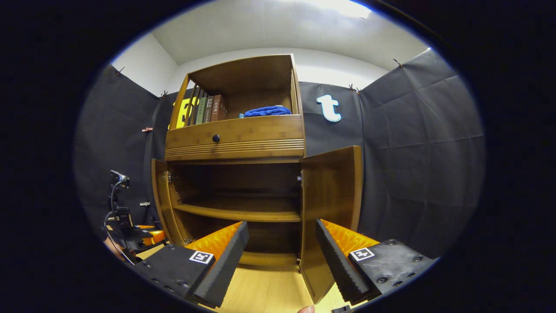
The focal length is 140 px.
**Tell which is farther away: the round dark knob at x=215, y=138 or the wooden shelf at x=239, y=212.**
the wooden shelf

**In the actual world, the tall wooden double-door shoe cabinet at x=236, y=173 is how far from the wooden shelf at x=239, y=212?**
35.4 cm

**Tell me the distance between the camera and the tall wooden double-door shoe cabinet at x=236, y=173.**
79.9 cm

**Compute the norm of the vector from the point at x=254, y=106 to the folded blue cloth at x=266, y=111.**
35.6 cm

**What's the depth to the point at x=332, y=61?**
112.2 cm

